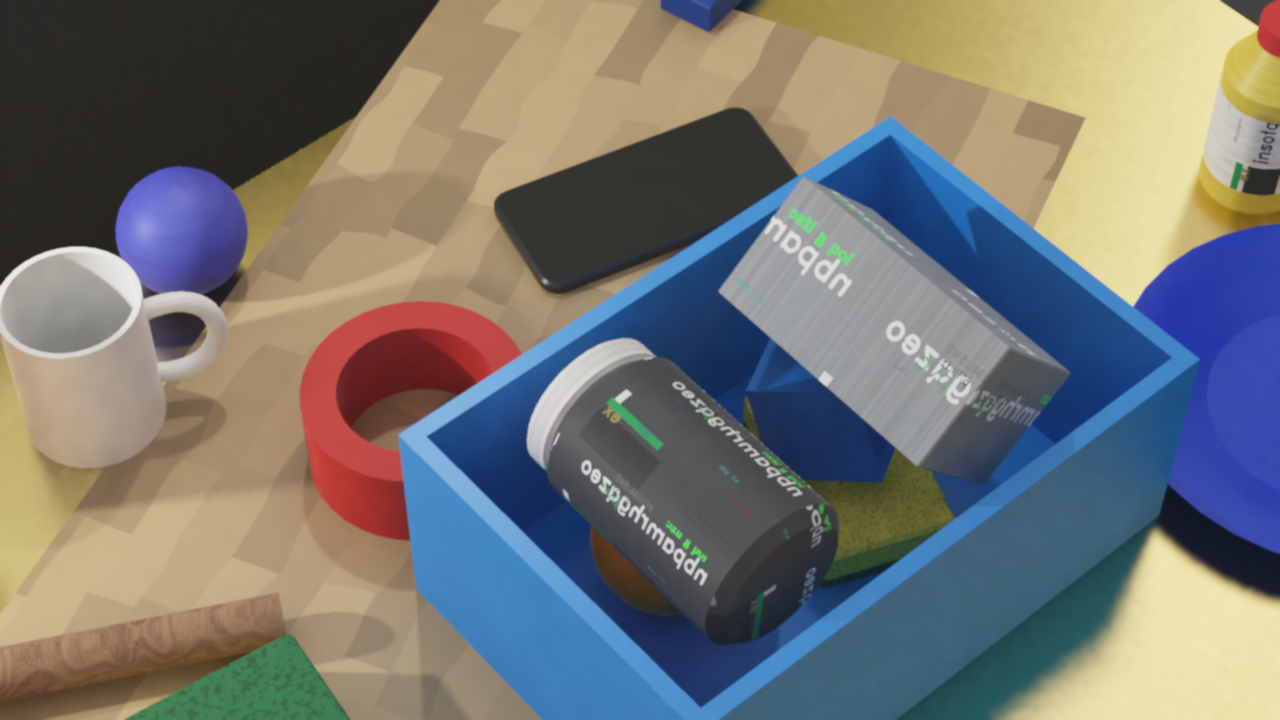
Input: For this image, is the camera closer to pixel (1012, 191) or not, when compared with the jar near (683, 491)? Answer in JSON.
Output: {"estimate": false}
Input: I want to know how far the box near (893, 333) is from the phone near (641, 199). Report lengths in m. A rough figure will do. Answer in JSON.
Output: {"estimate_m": 0.3}
Input: For the log: distance between the jar near (683, 491) and the mug near (105, 379), in m? A rough figure will do. Answer in JSON.
Output: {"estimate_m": 0.3}
Input: Roughly how far is pixel (658, 318) from pixel (1238, 695) in the actual scene, in m? A rough figure will do. Answer in JSON.
Output: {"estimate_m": 0.3}
